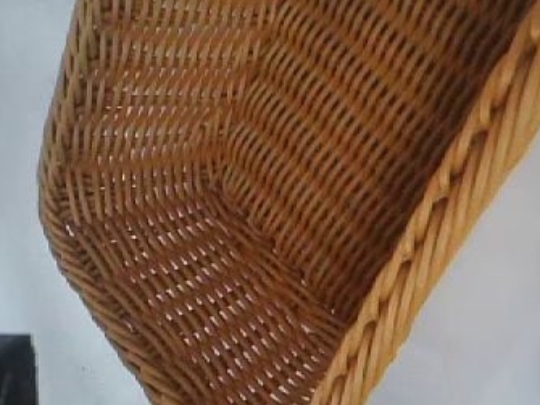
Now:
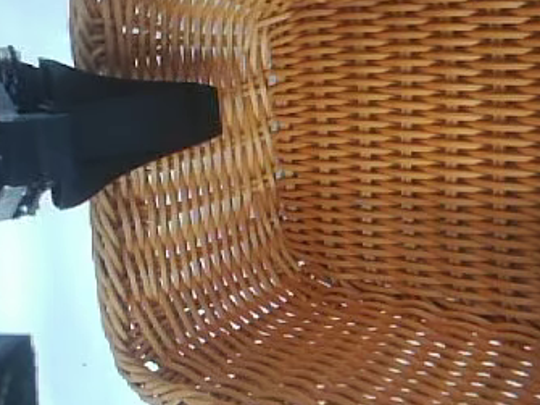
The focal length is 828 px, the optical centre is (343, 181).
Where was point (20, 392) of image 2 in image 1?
on the gripper
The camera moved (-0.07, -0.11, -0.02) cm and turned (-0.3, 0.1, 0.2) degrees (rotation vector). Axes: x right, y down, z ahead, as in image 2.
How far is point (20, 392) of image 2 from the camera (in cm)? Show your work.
In image 1: it moves with the camera, so can't triangulate
Estimated depth ≈ 11.4 cm
